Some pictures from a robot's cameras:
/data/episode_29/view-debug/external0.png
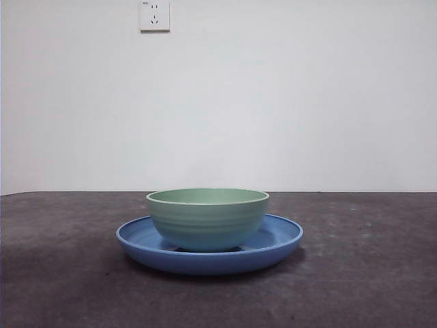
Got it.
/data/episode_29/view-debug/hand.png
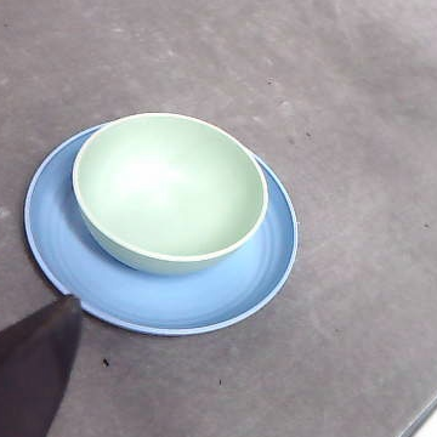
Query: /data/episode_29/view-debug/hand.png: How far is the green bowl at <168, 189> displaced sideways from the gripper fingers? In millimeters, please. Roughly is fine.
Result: left: 96
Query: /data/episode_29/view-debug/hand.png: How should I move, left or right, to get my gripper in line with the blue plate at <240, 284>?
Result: left
